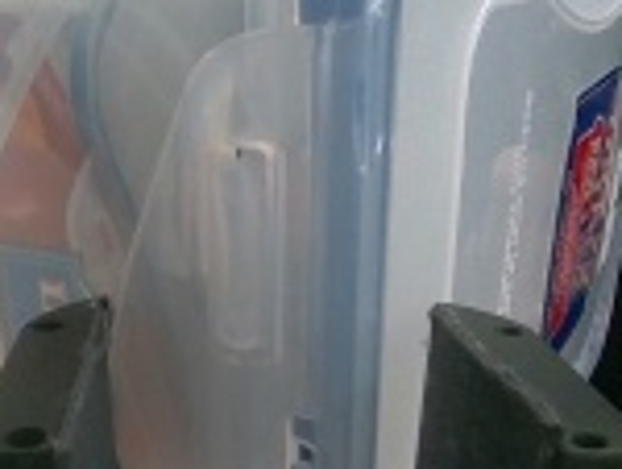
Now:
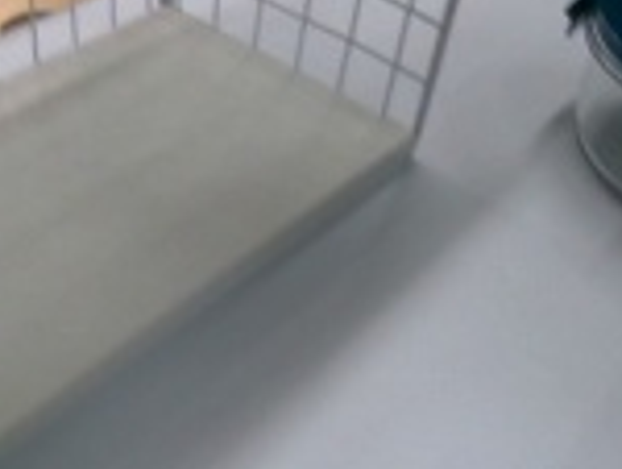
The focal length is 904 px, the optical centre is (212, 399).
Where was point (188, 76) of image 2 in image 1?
hidden
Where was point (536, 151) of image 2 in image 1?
hidden
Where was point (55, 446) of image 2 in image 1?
out of view
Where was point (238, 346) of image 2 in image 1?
out of view
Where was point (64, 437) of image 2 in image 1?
out of view
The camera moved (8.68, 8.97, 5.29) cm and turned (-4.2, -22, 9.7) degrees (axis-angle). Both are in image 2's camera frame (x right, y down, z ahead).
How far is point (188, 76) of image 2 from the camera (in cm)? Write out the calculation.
In image 1: hidden, so can't triangulate
Depth ~ 41.5 cm
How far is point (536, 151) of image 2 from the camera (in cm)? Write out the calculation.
In image 1: hidden, so can't triangulate
Depth ~ 42.3 cm
